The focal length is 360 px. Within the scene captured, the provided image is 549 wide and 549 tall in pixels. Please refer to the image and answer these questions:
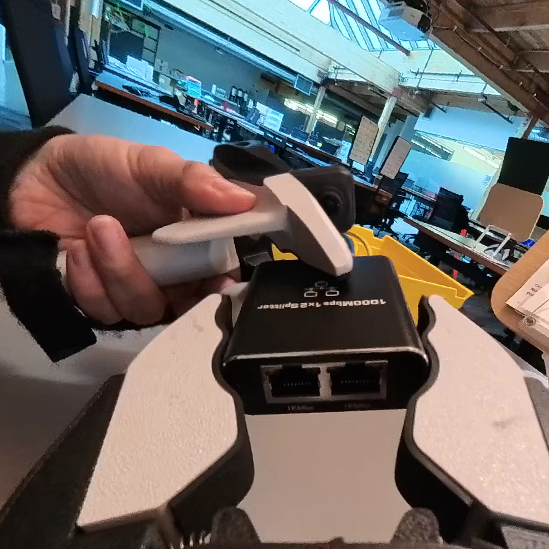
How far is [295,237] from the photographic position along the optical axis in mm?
133

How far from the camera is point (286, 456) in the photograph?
9.38 inches

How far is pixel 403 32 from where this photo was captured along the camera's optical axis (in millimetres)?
5189

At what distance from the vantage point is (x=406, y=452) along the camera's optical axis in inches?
2.59

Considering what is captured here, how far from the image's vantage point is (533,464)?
2.28 inches

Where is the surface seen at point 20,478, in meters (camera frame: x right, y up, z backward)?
(-0.120, -0.100, -0.185)

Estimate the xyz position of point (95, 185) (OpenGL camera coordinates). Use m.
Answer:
(-0.080, 0.039, -0.190)

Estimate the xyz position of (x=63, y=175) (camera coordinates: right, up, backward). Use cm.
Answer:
(-9.6, 4.4, -19.6)

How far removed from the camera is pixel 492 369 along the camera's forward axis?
0.082 meters

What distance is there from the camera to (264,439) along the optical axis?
0.248 m

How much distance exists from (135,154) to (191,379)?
128mm

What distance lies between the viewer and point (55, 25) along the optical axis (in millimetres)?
1412

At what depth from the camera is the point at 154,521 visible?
2.32 inches

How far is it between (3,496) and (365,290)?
0.191 metres
